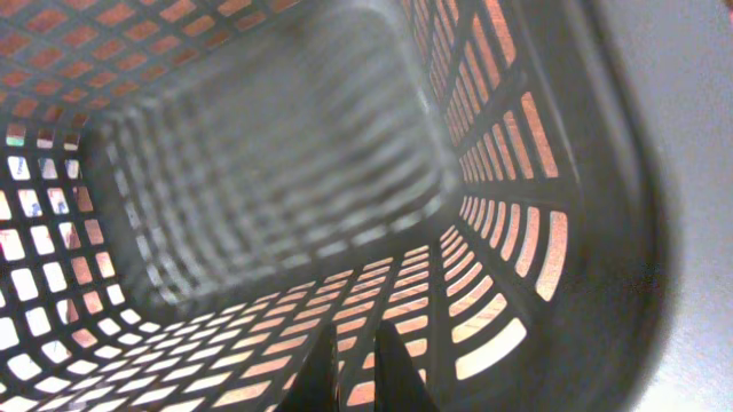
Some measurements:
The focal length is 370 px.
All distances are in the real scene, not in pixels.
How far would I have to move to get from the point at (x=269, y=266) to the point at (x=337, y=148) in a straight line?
roughly 13.1 cm
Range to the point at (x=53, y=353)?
roughly 31.1 cm
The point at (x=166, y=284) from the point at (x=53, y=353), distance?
roughly 10.3 cm
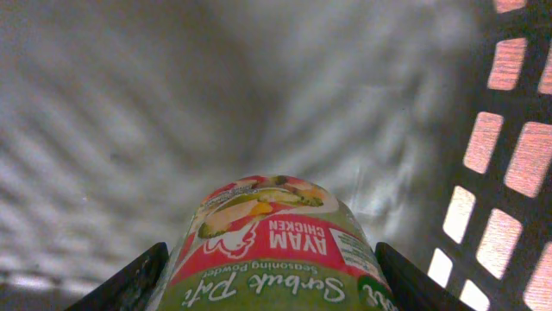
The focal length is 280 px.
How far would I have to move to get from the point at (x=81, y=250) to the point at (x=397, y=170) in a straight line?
roughly 20.3 cm
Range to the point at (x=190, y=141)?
roughly 15.6 cm
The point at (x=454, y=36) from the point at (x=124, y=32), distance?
roughly 15.9 cm
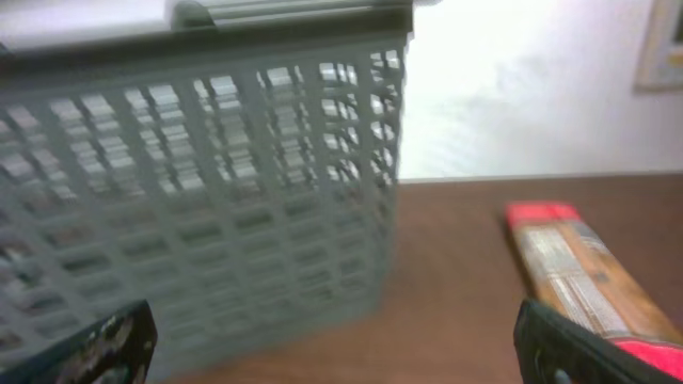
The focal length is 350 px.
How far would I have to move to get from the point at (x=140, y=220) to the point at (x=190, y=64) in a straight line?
roughly 10.2 cm
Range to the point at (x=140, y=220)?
roughly 21.5 cm
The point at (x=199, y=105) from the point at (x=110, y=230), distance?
roughly 9.8 cm
